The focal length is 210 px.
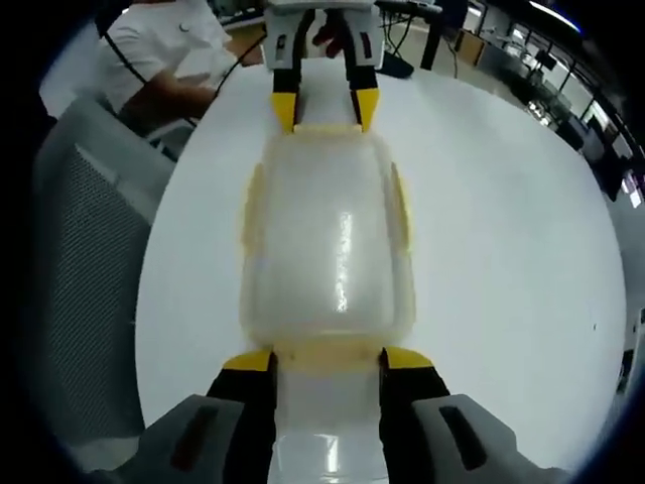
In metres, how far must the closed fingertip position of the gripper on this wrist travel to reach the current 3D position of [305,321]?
0.026

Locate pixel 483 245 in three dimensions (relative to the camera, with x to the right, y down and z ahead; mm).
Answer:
(134, -3, 146)

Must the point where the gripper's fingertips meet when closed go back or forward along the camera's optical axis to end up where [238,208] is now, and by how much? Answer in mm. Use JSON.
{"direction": "forward", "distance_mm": 31}

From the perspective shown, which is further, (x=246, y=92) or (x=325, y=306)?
(x=246, y=92)

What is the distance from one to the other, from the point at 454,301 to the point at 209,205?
8.23 inches

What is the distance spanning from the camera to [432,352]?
4.71 inches

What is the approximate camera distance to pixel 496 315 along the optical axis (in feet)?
0.410

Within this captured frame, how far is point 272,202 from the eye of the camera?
0.524ft

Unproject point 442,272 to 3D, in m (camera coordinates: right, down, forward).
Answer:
(0.086, 0.017, 0.139)

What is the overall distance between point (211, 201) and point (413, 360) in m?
0.186

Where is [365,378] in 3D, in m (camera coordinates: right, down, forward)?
(0.025, 0.081, 0.114)

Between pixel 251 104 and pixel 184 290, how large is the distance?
0.753 feet

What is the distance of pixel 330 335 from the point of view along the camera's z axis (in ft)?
0.400

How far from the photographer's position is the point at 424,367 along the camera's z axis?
79 millimetres

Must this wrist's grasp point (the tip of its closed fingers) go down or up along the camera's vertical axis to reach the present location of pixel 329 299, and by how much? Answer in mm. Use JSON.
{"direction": "up", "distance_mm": 23}

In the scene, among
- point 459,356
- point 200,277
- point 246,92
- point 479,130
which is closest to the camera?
point 459,356

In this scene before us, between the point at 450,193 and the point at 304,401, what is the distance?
201 millimetres

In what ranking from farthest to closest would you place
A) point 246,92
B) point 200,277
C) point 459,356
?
point 246,92
point 200,277
point 459,356

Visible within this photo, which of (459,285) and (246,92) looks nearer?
(459,285)

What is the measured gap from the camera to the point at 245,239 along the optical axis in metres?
0.149

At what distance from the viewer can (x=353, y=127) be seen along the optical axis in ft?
0.619

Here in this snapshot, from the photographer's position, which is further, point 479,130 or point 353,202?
point 479,130

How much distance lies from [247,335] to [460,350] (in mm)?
149

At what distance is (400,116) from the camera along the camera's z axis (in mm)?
200

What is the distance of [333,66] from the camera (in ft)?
0.839

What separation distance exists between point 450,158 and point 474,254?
10.4cm

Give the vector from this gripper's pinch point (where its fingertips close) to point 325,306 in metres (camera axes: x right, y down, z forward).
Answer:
(-0.012, -0.019, 0.005)
